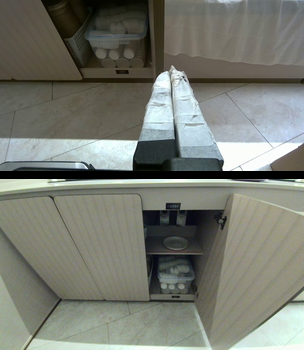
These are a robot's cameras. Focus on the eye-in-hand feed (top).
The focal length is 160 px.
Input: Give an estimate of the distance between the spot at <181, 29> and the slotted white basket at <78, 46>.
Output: About 54.8 centimetres, straight-line.
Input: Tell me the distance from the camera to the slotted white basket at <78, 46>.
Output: The slotted white basket at <78, 46> sits about 87.2 centimetres away.
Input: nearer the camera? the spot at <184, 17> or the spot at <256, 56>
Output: The spot at <184, 17> is in front.
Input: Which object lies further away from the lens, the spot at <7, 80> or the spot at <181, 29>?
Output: That's the spot at <7, 80>.
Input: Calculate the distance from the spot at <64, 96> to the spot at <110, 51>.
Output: About 36.9 centimetres.
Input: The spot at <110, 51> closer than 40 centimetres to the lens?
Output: nope
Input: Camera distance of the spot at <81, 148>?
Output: About 73.6 centimetres.
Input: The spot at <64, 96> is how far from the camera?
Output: It's 93.1 centimetres away.
